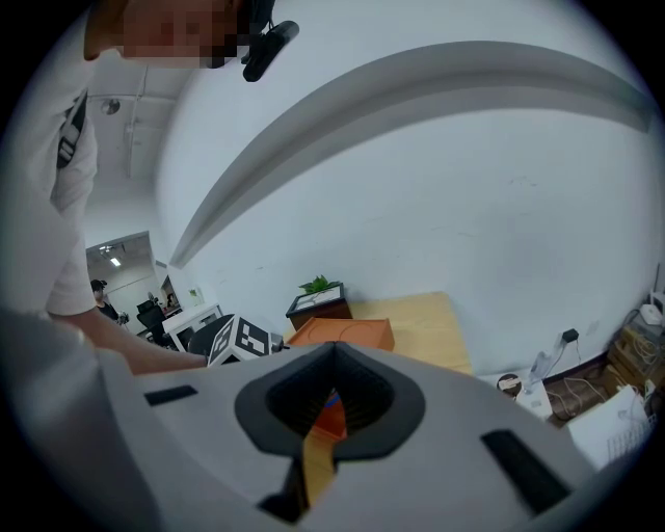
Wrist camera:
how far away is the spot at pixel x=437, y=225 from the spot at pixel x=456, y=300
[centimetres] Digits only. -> 29.0
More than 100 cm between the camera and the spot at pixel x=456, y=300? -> No.
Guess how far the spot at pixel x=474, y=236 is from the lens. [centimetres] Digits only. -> 41.3
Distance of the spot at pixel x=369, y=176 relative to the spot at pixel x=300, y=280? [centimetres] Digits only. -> 56.9
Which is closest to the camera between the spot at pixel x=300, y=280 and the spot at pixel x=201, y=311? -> spot at pixel x=300, y=280
